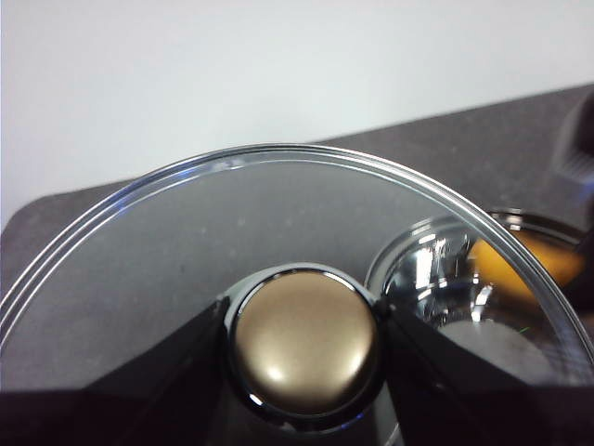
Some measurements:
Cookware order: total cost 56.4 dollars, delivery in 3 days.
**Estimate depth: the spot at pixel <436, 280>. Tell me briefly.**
41.5 cm, roughly.

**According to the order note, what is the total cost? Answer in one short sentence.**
The total cost is 56.4 dollars.

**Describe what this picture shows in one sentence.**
A clear lid with a round, bronze-topped knob fills the foreground, with a shiny metal container and an orange item behind it on a dark surface against a pale wall.

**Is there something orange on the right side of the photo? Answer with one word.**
Yes

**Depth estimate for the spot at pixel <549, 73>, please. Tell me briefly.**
Around 84.3 cm.

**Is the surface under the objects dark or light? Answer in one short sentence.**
The surface is dark.

